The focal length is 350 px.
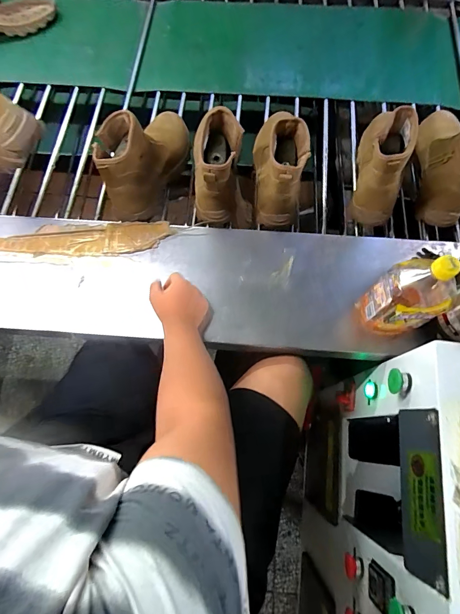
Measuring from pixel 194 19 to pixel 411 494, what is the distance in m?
1.329

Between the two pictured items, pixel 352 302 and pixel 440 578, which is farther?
pixel 352 302

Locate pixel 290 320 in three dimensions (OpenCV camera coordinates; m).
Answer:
(0.112, 0.025, 0.643)

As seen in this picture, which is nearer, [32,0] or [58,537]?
[58,537]

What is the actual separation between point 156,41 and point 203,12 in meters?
0.190

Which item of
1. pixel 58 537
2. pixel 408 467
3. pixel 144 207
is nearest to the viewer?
pixel 58 537

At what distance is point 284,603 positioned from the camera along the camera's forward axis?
1.154m

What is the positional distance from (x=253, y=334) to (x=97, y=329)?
293 mm

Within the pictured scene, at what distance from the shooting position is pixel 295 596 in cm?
115.8

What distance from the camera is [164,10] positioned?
1112 mm

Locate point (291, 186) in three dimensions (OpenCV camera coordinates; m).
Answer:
(0.111, -0.218, 0.632)

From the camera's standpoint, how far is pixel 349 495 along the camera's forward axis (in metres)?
0.795

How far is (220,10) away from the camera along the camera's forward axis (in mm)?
1077

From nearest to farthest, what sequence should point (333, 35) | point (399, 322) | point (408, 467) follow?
point (408, 467), point (399, 322), point (333, 35)

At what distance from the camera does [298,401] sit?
63.0 cm

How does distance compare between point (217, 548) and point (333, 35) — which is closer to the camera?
point (217, 548)

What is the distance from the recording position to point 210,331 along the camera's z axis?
643mm

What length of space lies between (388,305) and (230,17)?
105.1 cm

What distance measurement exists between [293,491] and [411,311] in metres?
0.995

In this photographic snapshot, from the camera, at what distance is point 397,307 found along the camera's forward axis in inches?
20.68

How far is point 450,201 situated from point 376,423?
0.495 meters

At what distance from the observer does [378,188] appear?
65.9 centimetres

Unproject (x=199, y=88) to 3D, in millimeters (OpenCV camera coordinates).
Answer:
(-81, -578, 919)
